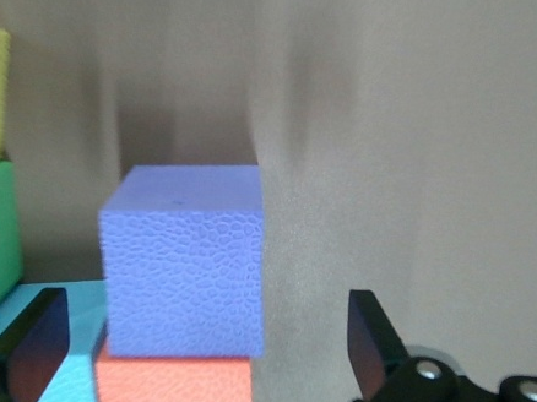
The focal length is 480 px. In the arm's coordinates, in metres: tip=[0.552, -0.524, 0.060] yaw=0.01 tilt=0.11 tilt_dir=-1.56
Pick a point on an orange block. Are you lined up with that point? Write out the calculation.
Orange block: pixel (173, 392)
Where the gripper would land: (208, 314)
Offset right in the picture ≈ -0.014 m
Offset up in the picture ≈ -0.032 m
Picture right, in the arm's axes = (cos(yaw), sin(yaw)) = (cos(0.01), sin(0.01)) = (1.000, 0.010)
Picture up, in the arm's axes = (-sin(yaw), cos(yaw)) = (-0.010, 1.000)
Move = offset right × picture right + offset up × picture up = -0.014 × (1.000, 0.010) + (-0.032) × (-0.010, 1.000) = (-0.014, -0.032) m
New position = tip + move = (0.552, -0.524) + (-0.014, -0.032) = (0.538, -0.556) m
Distance to move = √((-0.014)² + (-0.032)²) = 0.035 m
Lined up (within 0.02 m)? 0.035 ≥ 0.02, so no
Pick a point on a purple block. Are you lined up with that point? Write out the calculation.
Purple block: pixel (183, 261)
Where the gripper would land: (208, 314)
Offset right in the picture ≈ -0.008 m
Offset up in the picture ≈ 0.021 m
Picture right, in the arm's axes = (cos(yaw), sin(yaw)) = (cos(0.01), sin(0.01)) = (1.000, 0.010)
Picture up, in the arm's axes = (-sin(yaw), cos(yaw)) = (-0.010, 1.000)
Move = offset right × picture right + offset up × picture up = -0.008 × (1.000, 0.010) + 0.021 × (-0.010, 1.000) = (-0.008, 0.021) m
New position = tip + move = (0.552, -0.524) + (-0.008, 0.021) = (0.544, -0.503) m
Distance to move = √((-0.008)² + 0.021²) = 0.022 m
Lined up (within 0.02 m)? 0.022 ≥ 0.02, so no
